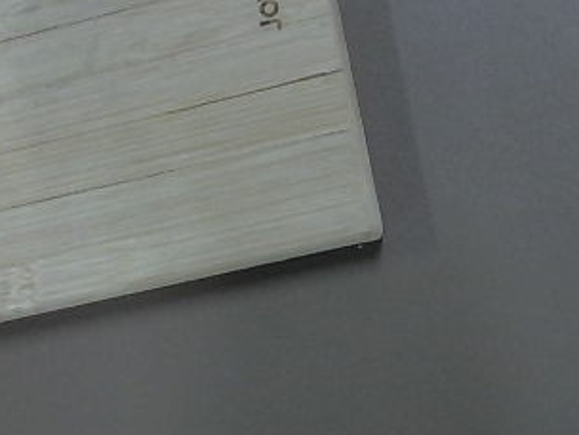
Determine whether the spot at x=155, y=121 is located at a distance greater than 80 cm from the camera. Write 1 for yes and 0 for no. 0
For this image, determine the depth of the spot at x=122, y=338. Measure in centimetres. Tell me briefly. Roughly 36.7 cm from the viewpoint.
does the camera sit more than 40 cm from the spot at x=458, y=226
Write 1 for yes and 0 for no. 0
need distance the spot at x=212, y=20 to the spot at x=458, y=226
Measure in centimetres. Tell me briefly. 12.5 cm
